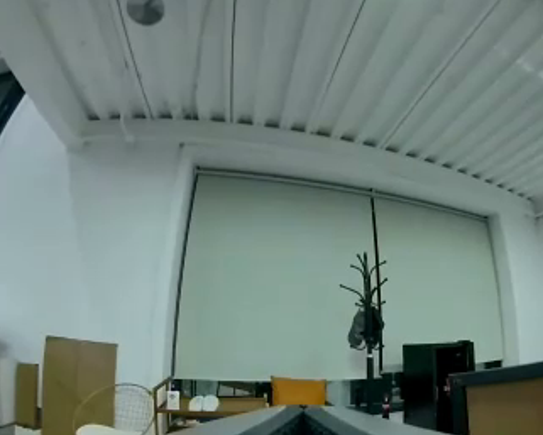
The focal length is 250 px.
[INFO] depth to the spot at x=186, y=203: 223 cm
[INFO] the spot at x=151, y=288 → the spot at x=122, y=432 length: 101 cm
[INFO] d(the spot at x=186, y=203, the spot at x=312, y=393): 183 cm
[INFO] sensor-to-spot at x=97, y=319 distance: 163 cm
[INFO] camera proximity the spot at x=312, y=393 vs the spot at x=493, y=117: the spot at x=312, y=393
[INFO] nearer item, the spot at x=122, y=432 vs the spot at x=151, y=288: the spot at x=122, y=432
[INFO] the spot at x=274, y=51 depth value: 175 cm
